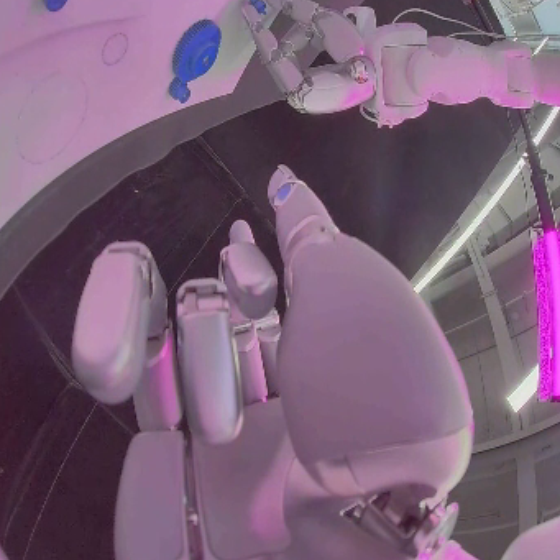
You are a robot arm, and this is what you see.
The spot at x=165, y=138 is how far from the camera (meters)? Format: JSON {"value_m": 0.277}
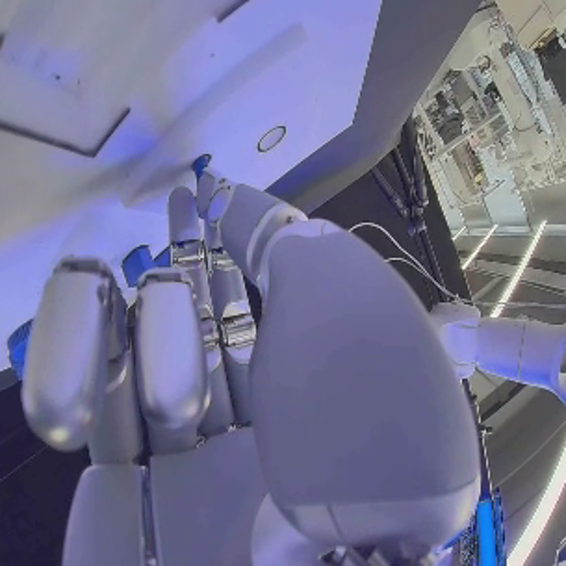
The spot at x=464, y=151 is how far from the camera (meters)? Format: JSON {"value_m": 2.667}
